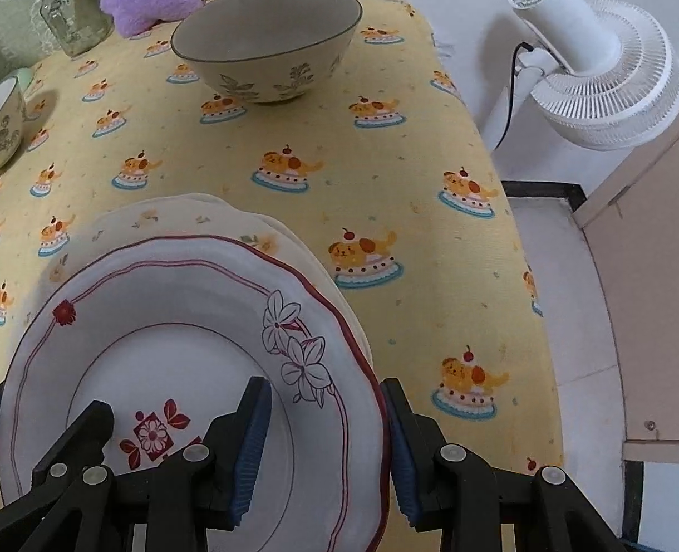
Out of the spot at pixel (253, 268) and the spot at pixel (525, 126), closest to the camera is the spot at pixel (253, 268).
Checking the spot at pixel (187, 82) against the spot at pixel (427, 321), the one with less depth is the spot at pixel (427, 321).
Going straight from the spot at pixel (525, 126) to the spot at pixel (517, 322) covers 0.781 meters.
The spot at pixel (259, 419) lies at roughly 0.093 meters from the camera.
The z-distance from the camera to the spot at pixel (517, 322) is 0.171 meters.
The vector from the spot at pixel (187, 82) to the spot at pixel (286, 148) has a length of 0.133 meters.
